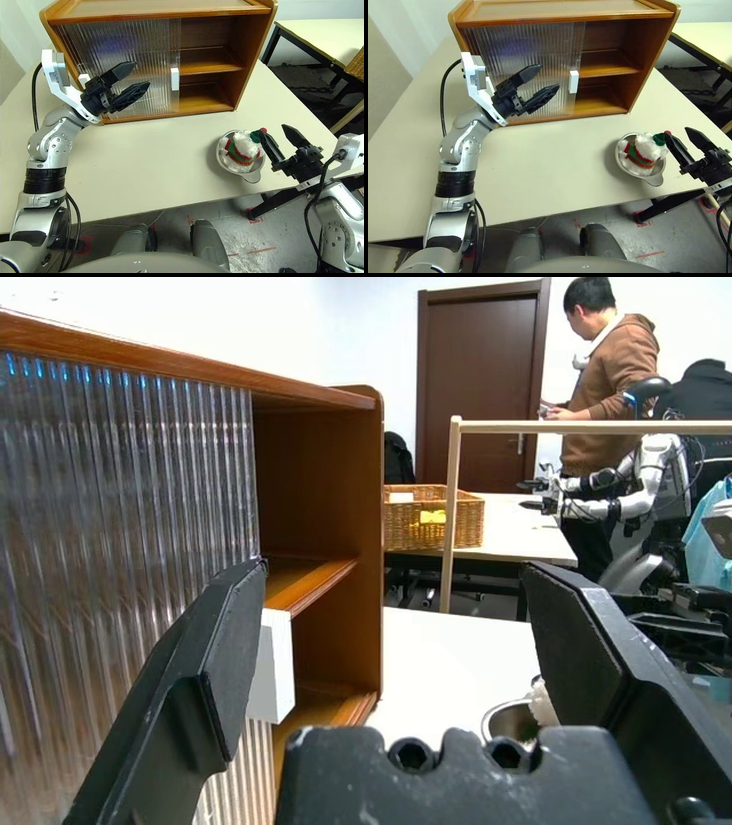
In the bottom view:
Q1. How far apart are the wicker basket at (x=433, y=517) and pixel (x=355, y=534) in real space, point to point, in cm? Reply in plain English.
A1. As the crow flies, the wicker basket at (x=433, y=517) to pixel (x=355, y=534) is 68.3 cm.

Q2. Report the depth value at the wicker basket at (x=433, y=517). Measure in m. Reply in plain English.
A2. The wicker basket at (x=433, y=517) lies at roughly 1.171 m from the camera.

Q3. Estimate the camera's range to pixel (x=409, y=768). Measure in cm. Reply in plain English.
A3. The camera is separated from pixel (x=409, y=768) by 6.4 cm.

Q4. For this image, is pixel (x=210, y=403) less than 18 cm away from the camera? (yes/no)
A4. No.

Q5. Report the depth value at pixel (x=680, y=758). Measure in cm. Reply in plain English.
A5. The estimated depth of pixel (x=680, y=758) from the camera is 6.6 cm.

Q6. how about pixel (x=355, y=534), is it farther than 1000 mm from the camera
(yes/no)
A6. No.

